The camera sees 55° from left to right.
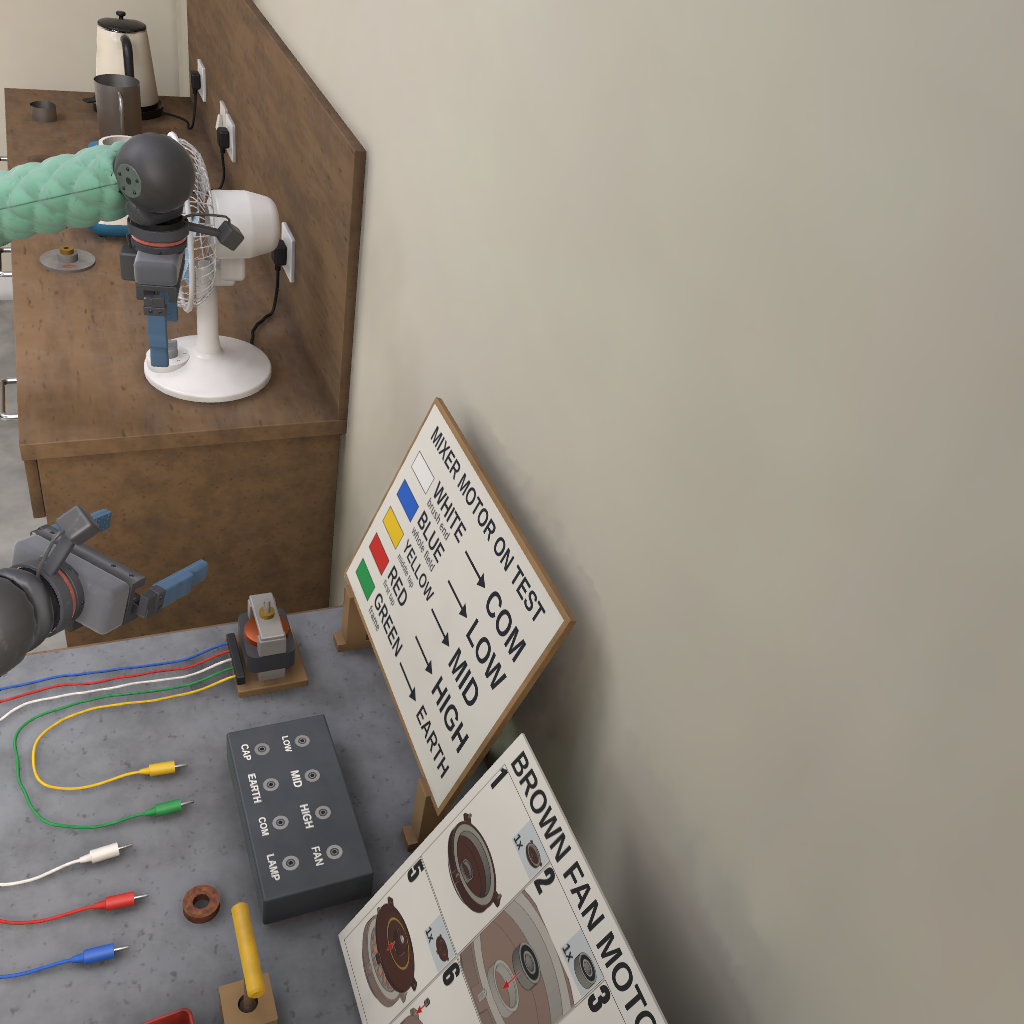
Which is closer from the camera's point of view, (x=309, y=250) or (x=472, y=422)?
(x=472, y=422)

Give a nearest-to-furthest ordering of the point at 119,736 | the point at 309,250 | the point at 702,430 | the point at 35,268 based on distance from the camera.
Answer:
the point at 702,430
the point at 119,736
the point at 309,250
the point at 35,268

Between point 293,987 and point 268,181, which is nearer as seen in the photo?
point 293,987

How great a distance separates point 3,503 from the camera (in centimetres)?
255.3

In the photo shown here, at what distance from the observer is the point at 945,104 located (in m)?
0.488

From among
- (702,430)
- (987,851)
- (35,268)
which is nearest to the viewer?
(987,851)

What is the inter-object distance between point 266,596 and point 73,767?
28.1 centimetres

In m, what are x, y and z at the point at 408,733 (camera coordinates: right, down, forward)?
(-0.111, 0.238, 1.053)

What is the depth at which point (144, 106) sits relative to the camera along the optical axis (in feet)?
8.526

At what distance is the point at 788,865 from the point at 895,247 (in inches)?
16.33

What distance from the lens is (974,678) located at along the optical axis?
1.680 ft

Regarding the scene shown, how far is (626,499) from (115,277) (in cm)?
145.5

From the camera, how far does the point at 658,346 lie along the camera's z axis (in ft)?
2.467

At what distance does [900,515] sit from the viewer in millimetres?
546

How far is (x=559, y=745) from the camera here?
1.007 m

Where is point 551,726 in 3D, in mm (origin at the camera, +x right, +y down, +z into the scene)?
(41, 224, 1020)

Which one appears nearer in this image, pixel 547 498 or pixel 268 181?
pixel 547 498

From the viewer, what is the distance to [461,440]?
41.81 inches

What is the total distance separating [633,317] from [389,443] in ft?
2.368

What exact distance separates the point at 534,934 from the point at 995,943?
0.373 m

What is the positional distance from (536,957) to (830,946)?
0.241m

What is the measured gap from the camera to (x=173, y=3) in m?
3.012

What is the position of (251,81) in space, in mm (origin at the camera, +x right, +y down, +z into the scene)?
(-526, -870, 1977)
